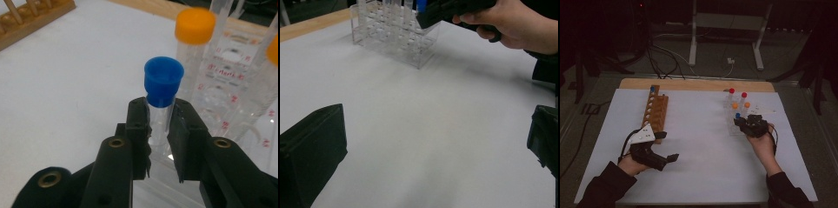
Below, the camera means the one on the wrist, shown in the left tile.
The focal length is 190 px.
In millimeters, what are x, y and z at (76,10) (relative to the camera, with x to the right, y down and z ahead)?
(-117, -178, 355)

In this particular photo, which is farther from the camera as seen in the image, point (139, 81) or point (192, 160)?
point (139, 81)

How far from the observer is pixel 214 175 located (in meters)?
0.062

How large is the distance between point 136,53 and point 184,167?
0.219 metres

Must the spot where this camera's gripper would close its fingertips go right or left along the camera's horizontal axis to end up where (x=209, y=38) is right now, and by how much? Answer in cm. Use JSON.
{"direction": "right", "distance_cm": 3.0}

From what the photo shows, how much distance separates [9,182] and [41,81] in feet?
0.417

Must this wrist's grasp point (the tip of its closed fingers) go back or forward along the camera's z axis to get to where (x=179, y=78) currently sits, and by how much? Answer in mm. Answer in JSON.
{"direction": "back", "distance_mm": 47}

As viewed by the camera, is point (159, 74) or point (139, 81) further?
point (139, 81)

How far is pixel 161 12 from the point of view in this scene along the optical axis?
37.6cm

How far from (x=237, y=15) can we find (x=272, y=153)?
1.527 metres

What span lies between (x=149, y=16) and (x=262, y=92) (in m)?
0.274

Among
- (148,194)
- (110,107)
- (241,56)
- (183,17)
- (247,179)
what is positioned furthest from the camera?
(241,56)

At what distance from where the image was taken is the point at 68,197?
56mm

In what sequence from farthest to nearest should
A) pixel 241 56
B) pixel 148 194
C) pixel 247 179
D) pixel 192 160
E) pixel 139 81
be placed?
pixel 241 56 > pixel 139 81 > pixel 148 194 > pixel 192 160 > pixel 247 179

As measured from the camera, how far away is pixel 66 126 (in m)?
0.204

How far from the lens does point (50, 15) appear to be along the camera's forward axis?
0.324 m

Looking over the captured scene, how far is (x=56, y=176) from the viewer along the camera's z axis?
2.32 inches

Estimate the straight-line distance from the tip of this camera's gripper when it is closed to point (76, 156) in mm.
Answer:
109

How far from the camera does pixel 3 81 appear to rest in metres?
0.248

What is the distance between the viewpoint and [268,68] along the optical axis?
95 mm

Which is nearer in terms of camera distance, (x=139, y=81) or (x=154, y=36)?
(x=139, y=81)

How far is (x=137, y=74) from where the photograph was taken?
247 millimetres

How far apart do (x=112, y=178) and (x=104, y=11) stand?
1.165 ft

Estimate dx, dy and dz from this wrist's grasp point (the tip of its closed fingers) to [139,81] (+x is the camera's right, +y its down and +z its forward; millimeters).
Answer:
(-9, -36, 128)

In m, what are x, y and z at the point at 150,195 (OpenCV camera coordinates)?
(0.010, 0.078, 0.160)

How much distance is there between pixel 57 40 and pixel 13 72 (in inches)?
3.27

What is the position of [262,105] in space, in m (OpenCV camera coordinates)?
(0.074, 0.001, 0.113)
